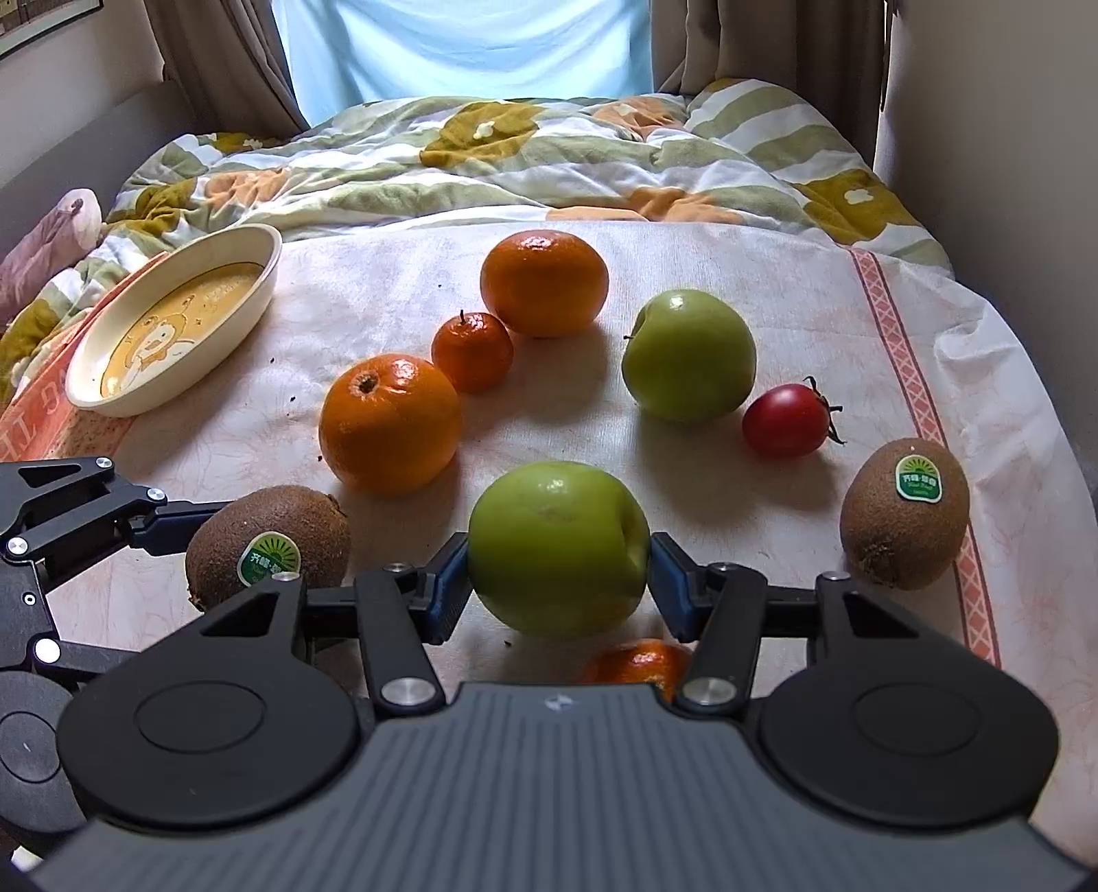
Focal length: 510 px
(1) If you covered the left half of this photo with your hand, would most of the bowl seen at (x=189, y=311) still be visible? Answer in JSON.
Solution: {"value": "no"}
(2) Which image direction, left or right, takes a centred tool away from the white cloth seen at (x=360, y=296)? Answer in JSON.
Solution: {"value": "right"}
